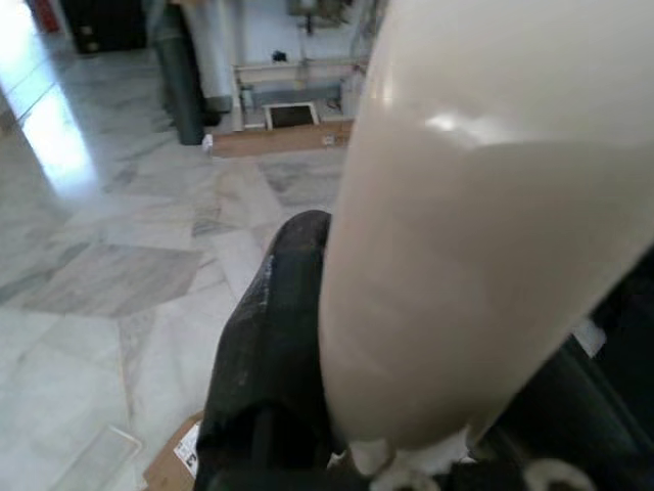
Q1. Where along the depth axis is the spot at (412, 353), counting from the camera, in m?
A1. The camera is 0.062 metres from the spot at (412, 353).

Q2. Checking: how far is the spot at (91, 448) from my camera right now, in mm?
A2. Its depth is about 838 millimetres.

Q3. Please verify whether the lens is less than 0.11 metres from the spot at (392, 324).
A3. yes

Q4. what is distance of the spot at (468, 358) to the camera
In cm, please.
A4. It's roughly 6.1 centimetres from the lens.

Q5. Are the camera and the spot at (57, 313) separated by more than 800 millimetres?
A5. yes

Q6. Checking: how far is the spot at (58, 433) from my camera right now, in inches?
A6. 34.0 inches or so.

